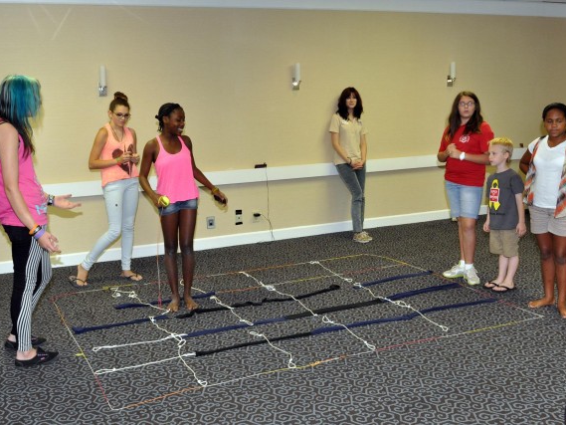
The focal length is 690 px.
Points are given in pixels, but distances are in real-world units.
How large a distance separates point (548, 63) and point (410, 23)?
6.87ft

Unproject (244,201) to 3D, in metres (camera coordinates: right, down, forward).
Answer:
(-0.41, -0.11, 7.19)

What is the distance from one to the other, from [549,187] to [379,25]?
11.9 feet

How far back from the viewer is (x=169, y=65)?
662 centimetres

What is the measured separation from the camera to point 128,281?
585 cm

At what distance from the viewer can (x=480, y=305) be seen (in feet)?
16.5

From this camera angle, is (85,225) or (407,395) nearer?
(407,395)

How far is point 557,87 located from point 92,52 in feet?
18.9

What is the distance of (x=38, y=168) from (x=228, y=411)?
3722 millimetres

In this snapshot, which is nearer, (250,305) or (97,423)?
(97,423)

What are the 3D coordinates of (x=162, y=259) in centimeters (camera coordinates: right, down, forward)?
(-117, 45, 666)

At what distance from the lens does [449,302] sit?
16.8ft

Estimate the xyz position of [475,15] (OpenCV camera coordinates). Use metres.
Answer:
(2.26, -2.30, 8.04)

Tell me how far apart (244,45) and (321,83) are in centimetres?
96

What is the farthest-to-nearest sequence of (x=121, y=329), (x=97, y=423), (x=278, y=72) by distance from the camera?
(x=278, y=72) > (x=121, y=329) > (x=97, y=423)

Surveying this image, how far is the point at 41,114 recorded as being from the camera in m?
6.18

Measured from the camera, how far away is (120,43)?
6.39 metres

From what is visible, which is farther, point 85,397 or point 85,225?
point 85,225

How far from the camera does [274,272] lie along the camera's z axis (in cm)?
607

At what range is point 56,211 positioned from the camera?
21.1 feet

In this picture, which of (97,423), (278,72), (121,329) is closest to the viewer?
(97,423)

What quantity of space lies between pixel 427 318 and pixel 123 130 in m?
2.88

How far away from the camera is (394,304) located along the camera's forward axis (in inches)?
200
